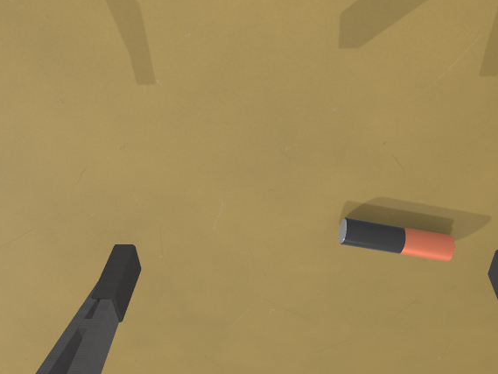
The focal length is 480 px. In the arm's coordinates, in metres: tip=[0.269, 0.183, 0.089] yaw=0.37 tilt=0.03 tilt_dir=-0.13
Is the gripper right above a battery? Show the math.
Battery: pixel (396, 239)
Going straight down, the gripper lands at: (309, 163)
Error right in the picture ~ 0.033 m
Error up in the picture ~ -0.029 m
Picture right, in the arm's axes = (cos(yaw), sin(yaw)) = (cos(0.37), sin(0.37)) = (0.932, 0.362)
Picture up, in the arm's axes = (-sin(yaw), cos(yaw)) = (-0.362, 0.932)
Move = error right * picture right + error up * picture up = 0.033 * (0.932, 0.362) + (-0.029) * (-0.362, 0.932) = (0.041, -0.015) m
Target = tip + move = (0.269, 0.183) + (0.041, -0.015) = (0.310, 0.168) m
Length of the move = sqrt(0.041**2 + (-0.015)**2) = 0.044 m
Lined up (within 0.02 m)? 0.044 >= 0.02, so no
